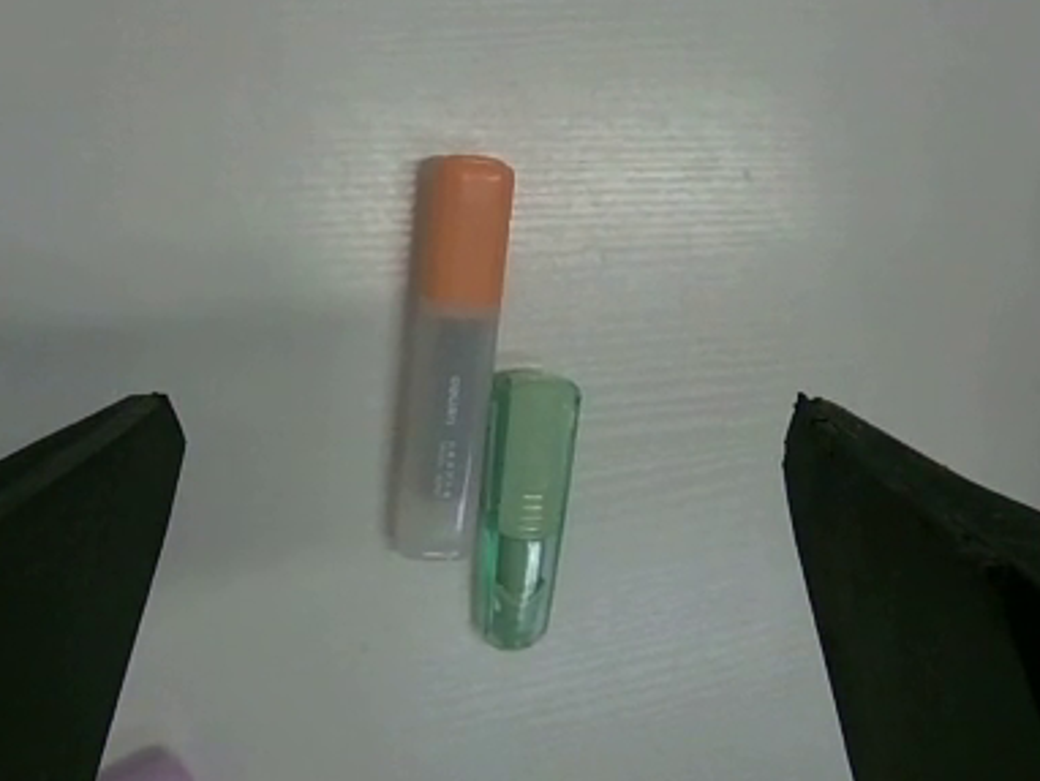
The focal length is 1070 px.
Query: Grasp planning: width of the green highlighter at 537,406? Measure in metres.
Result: 0.025
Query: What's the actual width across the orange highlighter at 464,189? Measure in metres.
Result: 0.024
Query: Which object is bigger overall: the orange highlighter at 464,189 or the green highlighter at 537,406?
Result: orange highlighter
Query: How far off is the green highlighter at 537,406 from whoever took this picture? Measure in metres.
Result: 0.316
